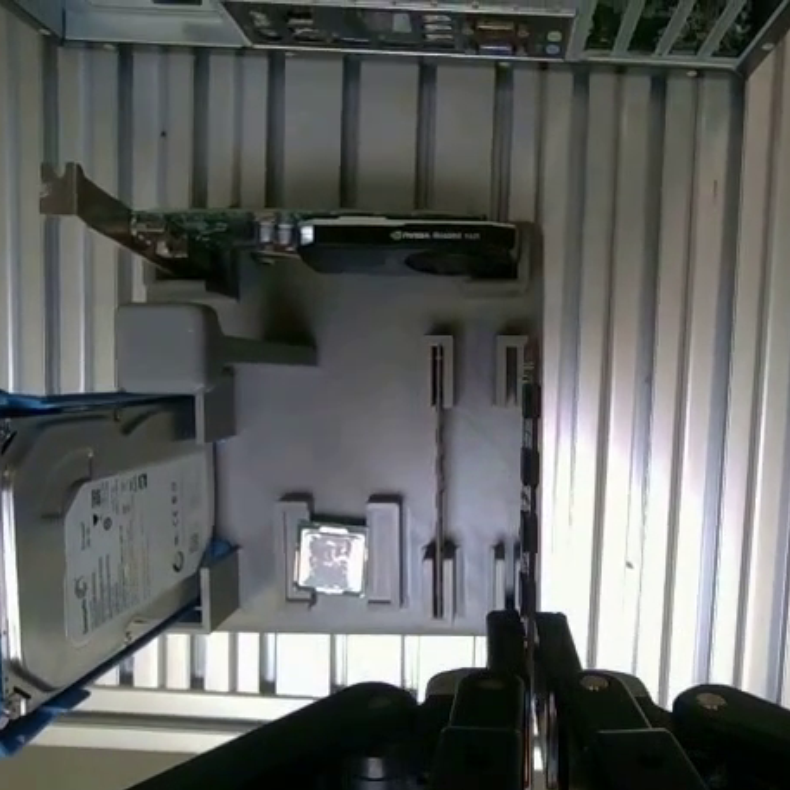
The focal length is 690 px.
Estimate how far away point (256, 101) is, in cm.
34.9
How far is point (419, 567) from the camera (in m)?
0.359
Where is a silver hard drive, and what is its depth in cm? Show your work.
Pixel: (82, 509)
Edges: (74, 412), (102, 664)
Apparent span = sqrt((102 - 74)^2 + (664 - 412)^2) = 254 px
Actual span ≈ 9.9 cm
Distance = focal length * actual span / apparent span = 690 * 9.9 / 254 = 26.9 cm
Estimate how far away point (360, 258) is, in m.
0.292
